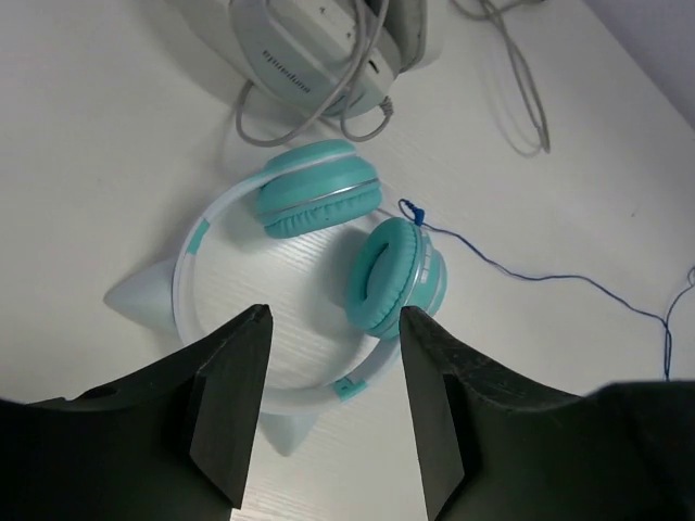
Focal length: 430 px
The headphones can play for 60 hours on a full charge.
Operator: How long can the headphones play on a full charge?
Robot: 60 hours
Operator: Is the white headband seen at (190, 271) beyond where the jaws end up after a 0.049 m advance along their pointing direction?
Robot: Yes
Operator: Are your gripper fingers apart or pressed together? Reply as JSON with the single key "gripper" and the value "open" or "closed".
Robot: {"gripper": "open"}
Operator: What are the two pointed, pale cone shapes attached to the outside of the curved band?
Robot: Cat-ear style decorations
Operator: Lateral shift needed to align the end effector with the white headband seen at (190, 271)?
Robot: I'd say 0.10 m to the left.
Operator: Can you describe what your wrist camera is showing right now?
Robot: I'm looking down at a white surface with a pair of over-ear headphones lying between my two black gripper fingers. A white and grey device with a looped grey cable sits at the top. A thin blue cord runs off to the right, and another grey cable lies near the top right.
